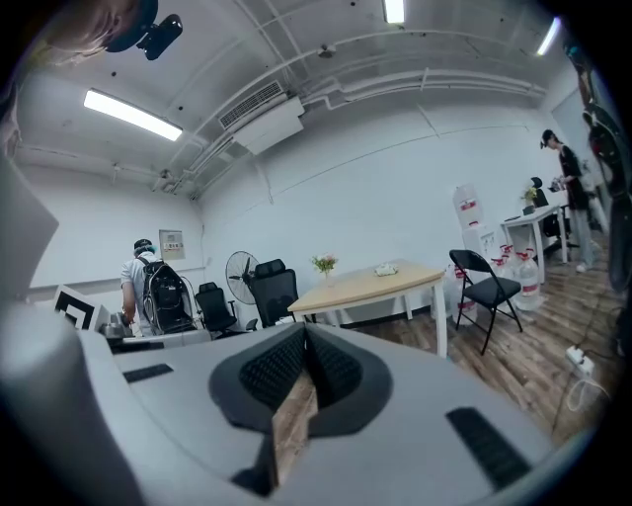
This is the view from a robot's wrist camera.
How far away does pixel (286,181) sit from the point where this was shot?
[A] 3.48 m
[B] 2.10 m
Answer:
[B] 2.10 m
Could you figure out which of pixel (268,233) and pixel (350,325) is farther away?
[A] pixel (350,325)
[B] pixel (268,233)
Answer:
[B] pixel (268,233)
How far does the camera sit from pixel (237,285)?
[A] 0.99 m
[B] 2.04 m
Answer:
[B] 2.04 m
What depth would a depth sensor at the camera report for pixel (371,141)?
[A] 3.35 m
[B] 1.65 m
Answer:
[B] 1.65 m
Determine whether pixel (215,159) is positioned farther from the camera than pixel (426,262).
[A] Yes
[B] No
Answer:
[A] Yes
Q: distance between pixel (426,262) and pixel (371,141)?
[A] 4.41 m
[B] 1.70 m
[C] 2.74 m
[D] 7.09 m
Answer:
[B] 1.70 m
